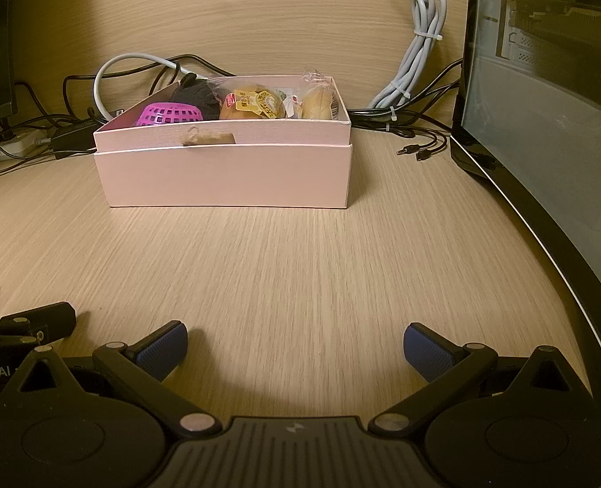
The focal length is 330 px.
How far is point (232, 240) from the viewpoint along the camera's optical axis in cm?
21.6

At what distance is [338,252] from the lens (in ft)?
0.687

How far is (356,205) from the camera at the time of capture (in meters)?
0.254

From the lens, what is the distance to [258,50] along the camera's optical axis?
1.208 ft

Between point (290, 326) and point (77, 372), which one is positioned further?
point (290, 326)

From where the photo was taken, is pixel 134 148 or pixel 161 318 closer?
pixel 161 318

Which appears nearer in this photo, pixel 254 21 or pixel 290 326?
pixel 290 326

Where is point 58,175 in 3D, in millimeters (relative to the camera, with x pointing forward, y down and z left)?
(312, -82, 286)

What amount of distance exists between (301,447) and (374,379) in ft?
0.323

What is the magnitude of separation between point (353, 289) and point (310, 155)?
0.096m

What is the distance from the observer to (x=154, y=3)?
321 mm

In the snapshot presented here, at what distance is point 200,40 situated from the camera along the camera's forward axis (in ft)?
1.177

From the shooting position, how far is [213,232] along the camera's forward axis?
223mm

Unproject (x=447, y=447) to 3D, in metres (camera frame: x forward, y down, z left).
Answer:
(0.047, 0.036, -0.026)

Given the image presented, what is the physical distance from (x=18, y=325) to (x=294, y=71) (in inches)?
15.73

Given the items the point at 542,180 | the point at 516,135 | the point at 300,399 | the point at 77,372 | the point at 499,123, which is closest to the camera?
the point at 77,372

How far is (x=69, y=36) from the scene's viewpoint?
334 millimetres

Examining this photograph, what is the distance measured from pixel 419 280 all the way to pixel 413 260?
0.018 meters

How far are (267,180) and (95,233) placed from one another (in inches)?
5.51

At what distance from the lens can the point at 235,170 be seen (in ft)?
0.748

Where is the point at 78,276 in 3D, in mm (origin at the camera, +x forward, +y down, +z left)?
(184, 22, 147)

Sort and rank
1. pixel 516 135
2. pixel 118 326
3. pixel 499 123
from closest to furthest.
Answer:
1. pixel 118 326
2. pixel 516 135
3. pixel 499 123

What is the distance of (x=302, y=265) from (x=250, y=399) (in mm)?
89
